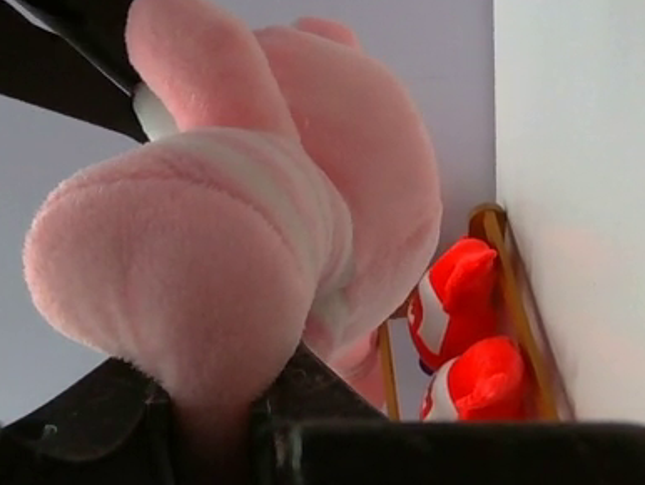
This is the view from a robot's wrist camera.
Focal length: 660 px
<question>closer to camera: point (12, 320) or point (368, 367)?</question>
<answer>point (368, 367)</answer>
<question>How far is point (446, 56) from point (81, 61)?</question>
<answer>Straight line: 61 centimetres.</answer>
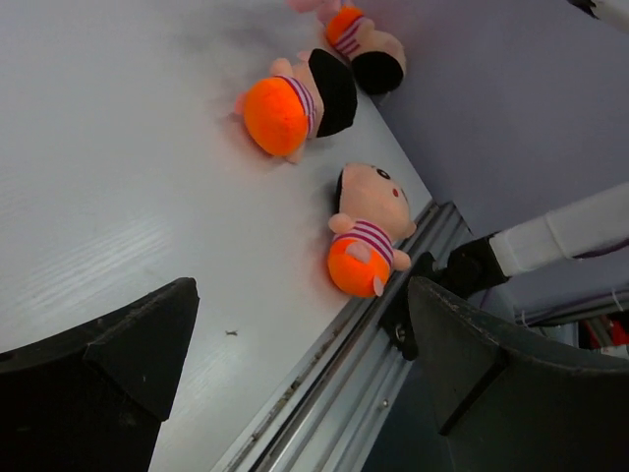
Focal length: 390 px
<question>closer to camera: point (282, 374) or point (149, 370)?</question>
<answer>point (149, 370)</answer>
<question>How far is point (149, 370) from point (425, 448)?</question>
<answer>Straight line: 48 centimetres.</answer>
